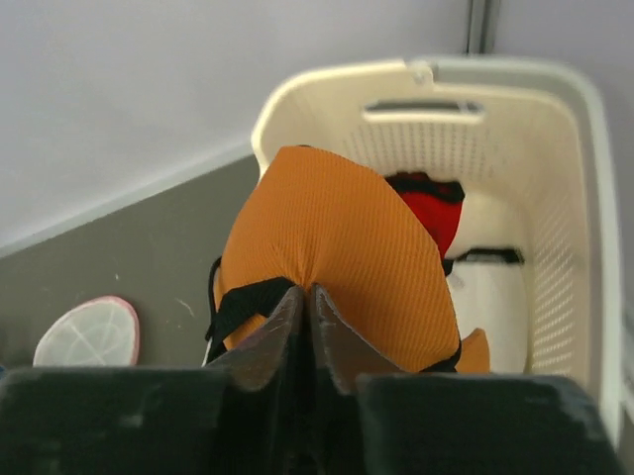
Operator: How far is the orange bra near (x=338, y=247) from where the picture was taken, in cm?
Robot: approximately 15.6 centimeters
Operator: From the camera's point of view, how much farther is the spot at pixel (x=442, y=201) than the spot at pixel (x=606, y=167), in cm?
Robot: approximately 15.5 centimeters
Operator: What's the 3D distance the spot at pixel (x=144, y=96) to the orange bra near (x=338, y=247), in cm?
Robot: approximately 45.8 centimeters
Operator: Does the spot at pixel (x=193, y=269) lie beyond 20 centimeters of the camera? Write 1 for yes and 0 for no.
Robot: 1
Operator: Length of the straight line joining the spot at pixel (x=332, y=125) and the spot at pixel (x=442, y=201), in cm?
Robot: approximately 13.8 centimeters
